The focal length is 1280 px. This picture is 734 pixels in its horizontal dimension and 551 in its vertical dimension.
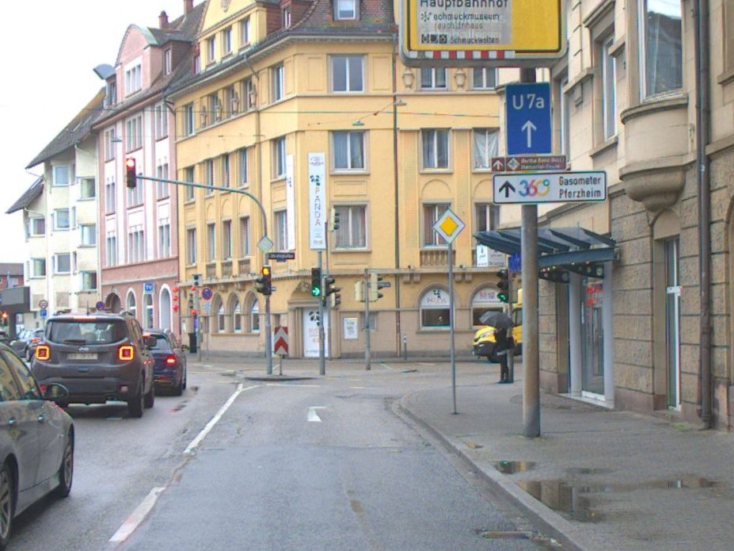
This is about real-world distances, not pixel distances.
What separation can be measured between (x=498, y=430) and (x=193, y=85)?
172 ft

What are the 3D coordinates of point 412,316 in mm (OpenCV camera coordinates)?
(2020, 1770, 57364)

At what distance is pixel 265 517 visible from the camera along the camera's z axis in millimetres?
10576

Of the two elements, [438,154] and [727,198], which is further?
[438,154]

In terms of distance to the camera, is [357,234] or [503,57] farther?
[357,234]

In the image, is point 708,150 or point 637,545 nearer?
point 637,545

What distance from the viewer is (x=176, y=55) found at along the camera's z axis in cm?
7350

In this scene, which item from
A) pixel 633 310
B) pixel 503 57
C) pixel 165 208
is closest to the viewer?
pixel 503 57

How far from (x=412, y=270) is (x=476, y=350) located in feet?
25.9

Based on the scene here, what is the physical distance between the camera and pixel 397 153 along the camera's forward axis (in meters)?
57.5

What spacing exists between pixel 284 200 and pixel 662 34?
40.1 meters

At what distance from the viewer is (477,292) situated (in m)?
57.8

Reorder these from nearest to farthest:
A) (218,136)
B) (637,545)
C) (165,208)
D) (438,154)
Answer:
(637,545) < (438,154) < (218,136) < (165,208)

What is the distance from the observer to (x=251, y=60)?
61.3 m

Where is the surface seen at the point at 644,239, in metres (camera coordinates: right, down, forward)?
(4.40, -0.55, 20.18)

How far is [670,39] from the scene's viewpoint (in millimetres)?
20089

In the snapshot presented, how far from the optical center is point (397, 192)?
189 ft

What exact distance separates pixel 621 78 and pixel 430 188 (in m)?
35.8

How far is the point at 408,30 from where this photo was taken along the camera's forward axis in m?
16.2

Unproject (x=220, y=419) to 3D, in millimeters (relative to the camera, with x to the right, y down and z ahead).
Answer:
(-2356, 2217, 20582)

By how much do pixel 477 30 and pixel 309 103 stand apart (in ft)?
136

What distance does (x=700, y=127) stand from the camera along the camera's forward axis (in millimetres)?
17274

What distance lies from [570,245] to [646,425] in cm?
530
